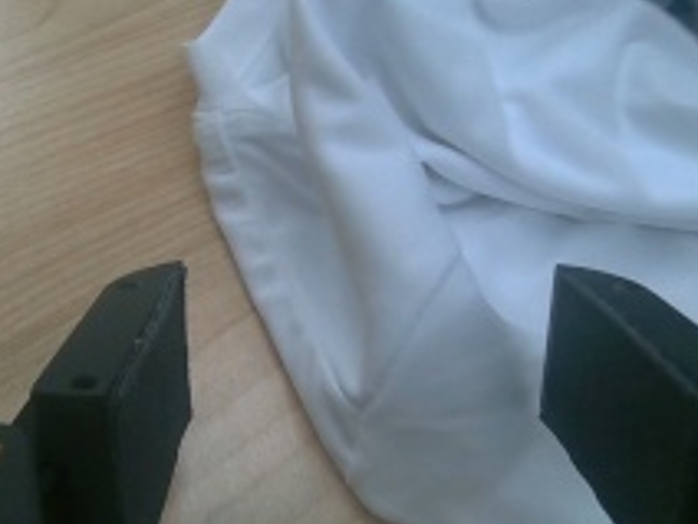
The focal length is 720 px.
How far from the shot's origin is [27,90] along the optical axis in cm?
15.0

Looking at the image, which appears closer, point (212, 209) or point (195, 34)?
point (212, 209)

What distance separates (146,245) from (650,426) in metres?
0.093

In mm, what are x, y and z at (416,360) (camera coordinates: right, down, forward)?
(9, 14, 99)

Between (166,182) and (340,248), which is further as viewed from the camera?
(166,182)

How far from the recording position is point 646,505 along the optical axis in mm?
75

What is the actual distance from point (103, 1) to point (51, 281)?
8.5cm

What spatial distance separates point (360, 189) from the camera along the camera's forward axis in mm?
114

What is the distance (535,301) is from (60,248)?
0.086 metres

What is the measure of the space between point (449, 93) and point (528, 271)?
1.55 inches

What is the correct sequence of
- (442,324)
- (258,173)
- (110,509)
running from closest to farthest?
(110,509), (442,324), (258,173)

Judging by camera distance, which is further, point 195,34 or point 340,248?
point 195,34

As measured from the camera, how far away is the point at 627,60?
6.87 inches

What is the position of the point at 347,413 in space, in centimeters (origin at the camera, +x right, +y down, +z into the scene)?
(0.0, 2.2, 10.2)

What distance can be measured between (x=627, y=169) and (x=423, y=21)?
5.2 cm

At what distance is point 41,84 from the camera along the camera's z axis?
153 mm

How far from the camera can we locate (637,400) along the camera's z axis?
3.07 inches

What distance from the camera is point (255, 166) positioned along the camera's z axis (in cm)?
13.7

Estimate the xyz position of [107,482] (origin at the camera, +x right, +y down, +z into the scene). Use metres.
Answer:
(-0.022, 0.020, 0.063)

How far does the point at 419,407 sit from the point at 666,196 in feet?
0.272

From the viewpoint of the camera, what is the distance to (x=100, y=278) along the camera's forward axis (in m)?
0.127

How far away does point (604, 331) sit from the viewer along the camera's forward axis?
8.5 centimetres

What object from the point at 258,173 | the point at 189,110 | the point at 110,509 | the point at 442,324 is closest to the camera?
the point at 110,509
